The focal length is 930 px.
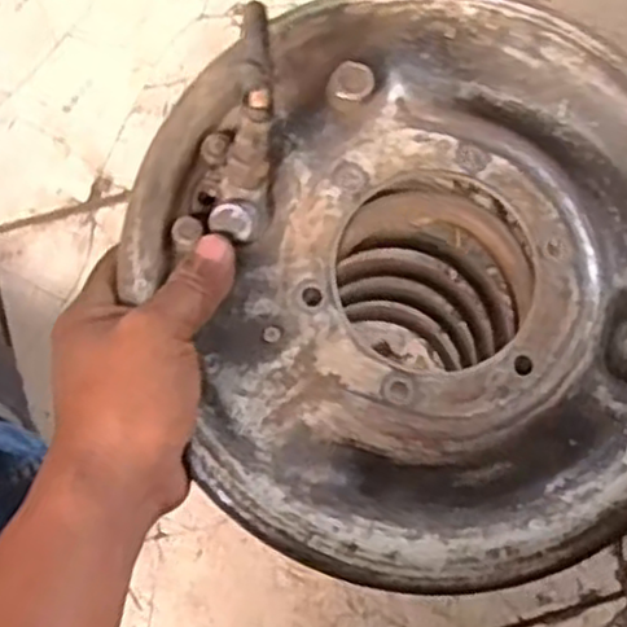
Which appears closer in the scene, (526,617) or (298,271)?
(298,271)

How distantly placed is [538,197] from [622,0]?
45.2 centimetres

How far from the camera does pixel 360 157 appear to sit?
431mm

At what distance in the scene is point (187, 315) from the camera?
38.7cm

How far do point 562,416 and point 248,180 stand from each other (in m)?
0.179

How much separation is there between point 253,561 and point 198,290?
1.159 feet

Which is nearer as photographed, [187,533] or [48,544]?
[48,544]

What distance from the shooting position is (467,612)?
67.6 cm

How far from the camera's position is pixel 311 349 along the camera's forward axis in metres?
0.413

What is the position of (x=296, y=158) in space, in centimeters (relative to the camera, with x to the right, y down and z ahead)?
(-0.8, -7.1, 43.0)

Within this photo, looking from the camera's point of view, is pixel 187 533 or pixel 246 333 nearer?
pixel 246 333

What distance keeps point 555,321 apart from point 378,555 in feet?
0.430

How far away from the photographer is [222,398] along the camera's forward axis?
40.7 cm

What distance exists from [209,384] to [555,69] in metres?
0.219

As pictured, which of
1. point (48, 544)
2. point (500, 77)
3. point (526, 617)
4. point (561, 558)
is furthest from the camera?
point (526, 617)

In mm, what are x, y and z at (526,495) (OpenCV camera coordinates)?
(96, 82, 413)

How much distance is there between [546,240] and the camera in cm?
42.5

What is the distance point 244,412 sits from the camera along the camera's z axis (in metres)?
0.407

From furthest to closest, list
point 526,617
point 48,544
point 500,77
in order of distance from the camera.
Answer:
point 526,617
point 500,77
point 48,544

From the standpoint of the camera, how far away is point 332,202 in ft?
1.398

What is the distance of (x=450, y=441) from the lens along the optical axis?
41.3 centimetres

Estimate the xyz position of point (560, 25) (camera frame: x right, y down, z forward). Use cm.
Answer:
(11.6, -13.5, 43.7)

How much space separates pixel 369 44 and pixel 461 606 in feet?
1.397
